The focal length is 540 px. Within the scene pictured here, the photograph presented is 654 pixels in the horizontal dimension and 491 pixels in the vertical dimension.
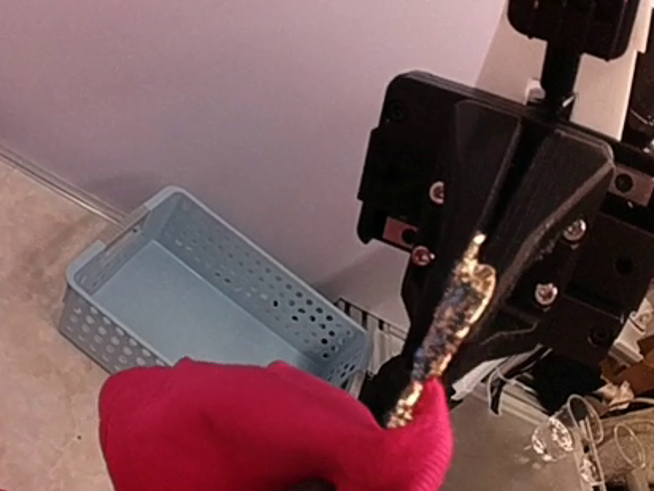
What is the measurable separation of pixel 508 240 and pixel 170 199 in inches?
21.12

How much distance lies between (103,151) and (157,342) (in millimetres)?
259

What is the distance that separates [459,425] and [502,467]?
9.5 cm

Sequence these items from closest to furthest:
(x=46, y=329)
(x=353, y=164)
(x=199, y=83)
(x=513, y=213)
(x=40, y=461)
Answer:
1. (x=513, y=213)
2. (x=40, y=461)
3. (x=46, y=329)
4. (x=199, y=83)
5. (x=353, y=164)

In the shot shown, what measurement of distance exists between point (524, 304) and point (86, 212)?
23.20 inches

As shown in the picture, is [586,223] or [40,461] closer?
[586,223]

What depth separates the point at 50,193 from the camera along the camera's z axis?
0.606 m

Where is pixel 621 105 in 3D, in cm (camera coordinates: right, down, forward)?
(9.3, -4.3, 15.5)

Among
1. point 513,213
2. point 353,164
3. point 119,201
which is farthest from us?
point 119,201

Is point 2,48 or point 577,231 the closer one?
point 577,231

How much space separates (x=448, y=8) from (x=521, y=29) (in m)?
0.442

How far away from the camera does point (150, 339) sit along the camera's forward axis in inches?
21.90

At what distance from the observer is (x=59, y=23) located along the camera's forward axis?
21.94 inches

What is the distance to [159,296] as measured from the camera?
23.67 inches

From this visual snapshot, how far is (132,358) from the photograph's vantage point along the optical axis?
0.472 m

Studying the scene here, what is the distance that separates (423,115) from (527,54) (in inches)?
1.55

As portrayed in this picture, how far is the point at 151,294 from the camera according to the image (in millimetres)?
598

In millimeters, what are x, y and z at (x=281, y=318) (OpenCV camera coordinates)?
(-54, 87, 658)

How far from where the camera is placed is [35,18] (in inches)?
21.81

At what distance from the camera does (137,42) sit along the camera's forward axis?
569mm

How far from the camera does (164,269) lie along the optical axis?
63.4cm

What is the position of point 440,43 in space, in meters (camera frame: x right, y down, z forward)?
(0.120, -0.211, 0.550)

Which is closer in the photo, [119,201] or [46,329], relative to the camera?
[46,329]
